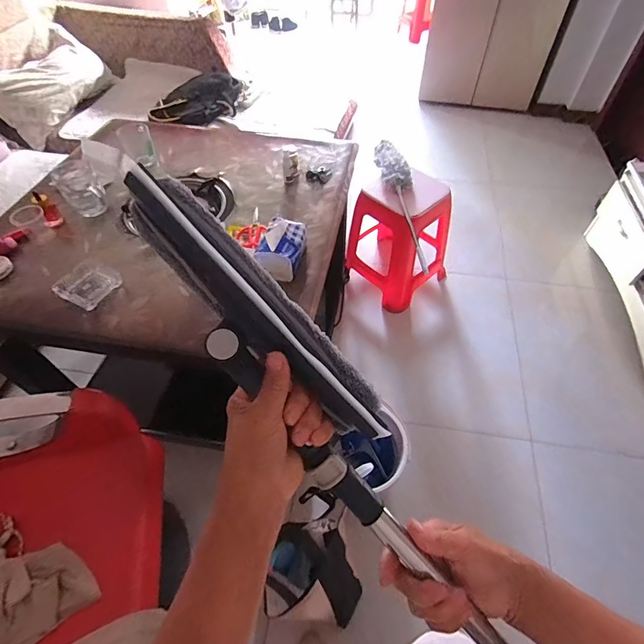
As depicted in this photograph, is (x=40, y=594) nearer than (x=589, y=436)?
Yes

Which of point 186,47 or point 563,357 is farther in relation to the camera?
point 186,47

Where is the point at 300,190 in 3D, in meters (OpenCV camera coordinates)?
(-0.062, -0.400, 1.147)

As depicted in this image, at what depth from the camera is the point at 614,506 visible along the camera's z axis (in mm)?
1243

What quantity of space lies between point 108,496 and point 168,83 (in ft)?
7.440

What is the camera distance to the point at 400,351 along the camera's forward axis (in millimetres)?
1623

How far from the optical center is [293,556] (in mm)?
1144

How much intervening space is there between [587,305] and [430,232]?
872 millimetres

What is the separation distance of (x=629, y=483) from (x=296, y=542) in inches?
43.40

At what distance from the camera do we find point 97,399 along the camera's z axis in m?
0.950

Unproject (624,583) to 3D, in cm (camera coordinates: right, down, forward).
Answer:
(87.8, 75.1, 112.5)

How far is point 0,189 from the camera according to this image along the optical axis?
5.539 feet

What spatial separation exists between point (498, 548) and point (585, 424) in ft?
4.825

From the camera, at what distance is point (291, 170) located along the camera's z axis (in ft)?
3.688

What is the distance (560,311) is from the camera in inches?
77.70

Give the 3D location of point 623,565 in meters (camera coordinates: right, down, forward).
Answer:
(0.899, 0.718, 1.152)

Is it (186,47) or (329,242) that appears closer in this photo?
(329,242)

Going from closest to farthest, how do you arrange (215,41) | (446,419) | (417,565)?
1. (417,565)
2. (446,419)
3. (215,41)

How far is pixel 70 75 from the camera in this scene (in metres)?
1.973

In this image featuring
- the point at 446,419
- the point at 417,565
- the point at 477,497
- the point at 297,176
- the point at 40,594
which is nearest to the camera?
the point at 417,565

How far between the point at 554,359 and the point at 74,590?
171.4cm

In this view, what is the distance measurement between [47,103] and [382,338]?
2010 millimetres

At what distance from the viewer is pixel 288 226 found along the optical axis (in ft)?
2.967
